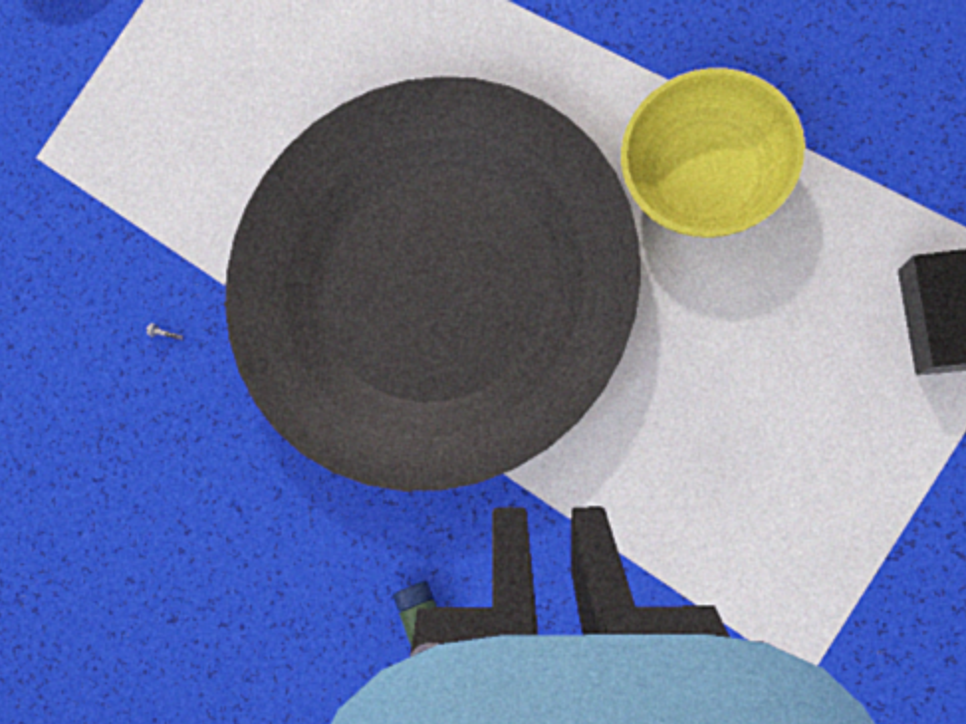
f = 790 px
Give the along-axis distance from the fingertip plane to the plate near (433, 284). roughly 26.6 cm
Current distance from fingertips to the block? roughly 27.1 cm
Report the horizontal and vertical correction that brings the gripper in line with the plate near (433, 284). left: 4.1 cm and up: 0.5 cm
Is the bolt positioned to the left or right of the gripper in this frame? left
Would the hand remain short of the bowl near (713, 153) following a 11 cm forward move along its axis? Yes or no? yes
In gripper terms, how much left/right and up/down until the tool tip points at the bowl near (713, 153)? right: 9.8 cm and up: 7.0 cm
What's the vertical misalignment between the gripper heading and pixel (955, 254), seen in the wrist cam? up: 2.8 cm
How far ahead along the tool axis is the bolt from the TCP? roughly 28.2 cm
